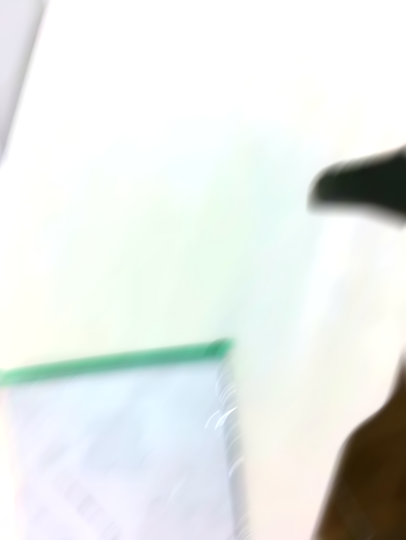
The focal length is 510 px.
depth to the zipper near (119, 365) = 59 cm
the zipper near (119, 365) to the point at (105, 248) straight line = 14 cm
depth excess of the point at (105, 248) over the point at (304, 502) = 16 cm
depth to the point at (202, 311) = 54 cm
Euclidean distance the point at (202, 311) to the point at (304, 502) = 20 cm
